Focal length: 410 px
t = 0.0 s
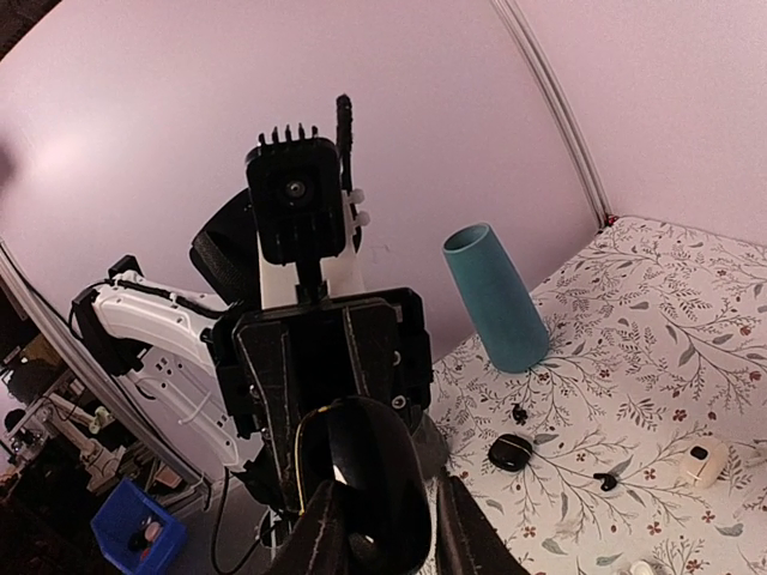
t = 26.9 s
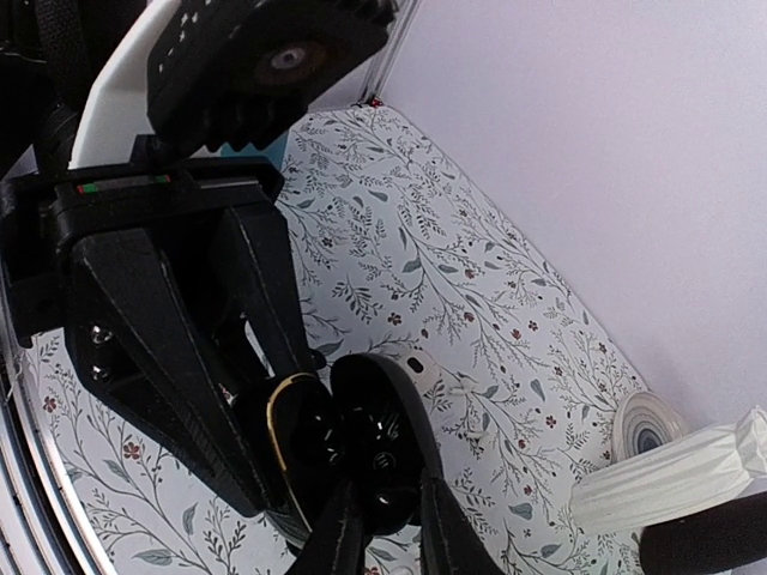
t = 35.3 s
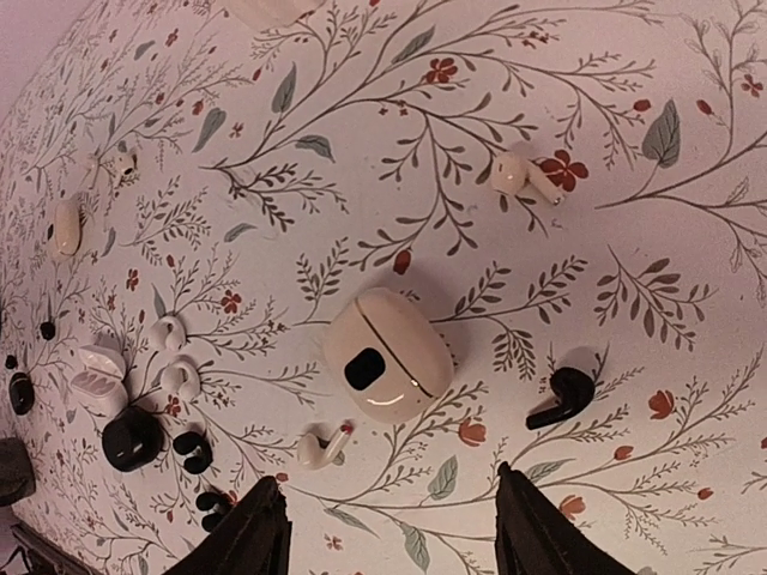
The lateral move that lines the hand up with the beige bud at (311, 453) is 4 centimeters to the left.
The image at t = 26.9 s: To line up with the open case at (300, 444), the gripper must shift left.
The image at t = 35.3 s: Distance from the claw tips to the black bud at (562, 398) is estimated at 8 centimeters.
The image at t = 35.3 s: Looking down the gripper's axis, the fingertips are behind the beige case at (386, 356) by 7 centimeters.
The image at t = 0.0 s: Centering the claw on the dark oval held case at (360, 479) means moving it 1 centimeter to the left and 1 centimeter up.
